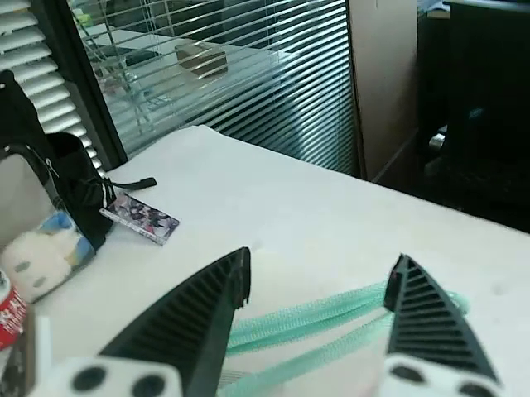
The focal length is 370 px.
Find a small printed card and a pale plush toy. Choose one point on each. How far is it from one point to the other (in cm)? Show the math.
Small printed card: pixel (147, 221), depth ~ 53.0 cm
Pale plush toy: pixel (37, 260), depth ~ 43.8 cm
Gap in the image plane ~ 10.6 cm
Depth gap = 53.0 - 43.8 = 9.2 cm
Total distance = sqrt(gap in the image plane**2 + depth gap**2) = sqrt(10.6**2 + 9.2**2) = 14.0 cm
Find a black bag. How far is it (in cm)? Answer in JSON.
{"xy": [65, 165], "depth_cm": 47.1}
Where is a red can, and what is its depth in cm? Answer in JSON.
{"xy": [13, 308], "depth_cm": 37.9}
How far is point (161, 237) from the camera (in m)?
0.51
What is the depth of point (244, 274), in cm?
12.8
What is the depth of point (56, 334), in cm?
41.9
